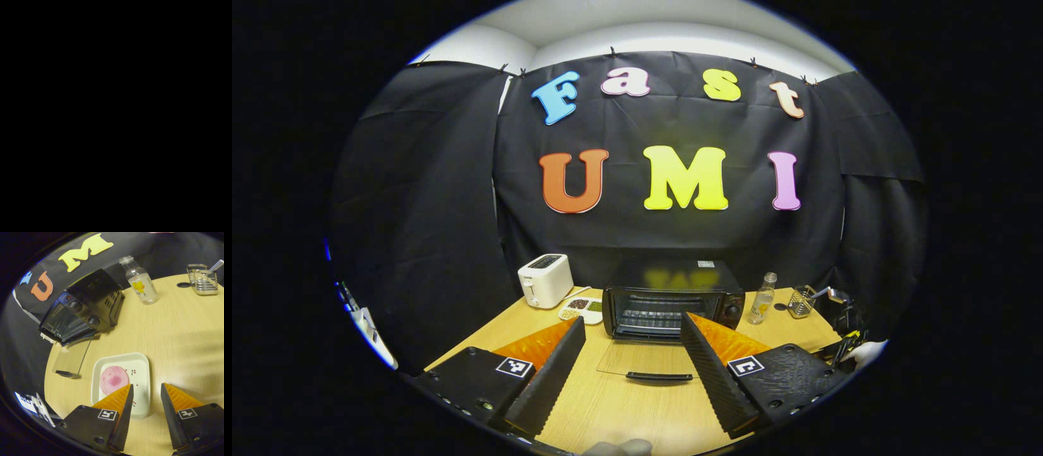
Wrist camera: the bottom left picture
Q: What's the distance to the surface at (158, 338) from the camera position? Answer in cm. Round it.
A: 18
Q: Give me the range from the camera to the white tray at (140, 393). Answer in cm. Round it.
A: 15
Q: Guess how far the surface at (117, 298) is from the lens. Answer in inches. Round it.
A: 13
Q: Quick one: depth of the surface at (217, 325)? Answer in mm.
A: 104
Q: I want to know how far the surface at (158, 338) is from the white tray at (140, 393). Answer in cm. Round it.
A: 13
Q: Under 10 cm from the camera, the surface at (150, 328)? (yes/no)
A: no
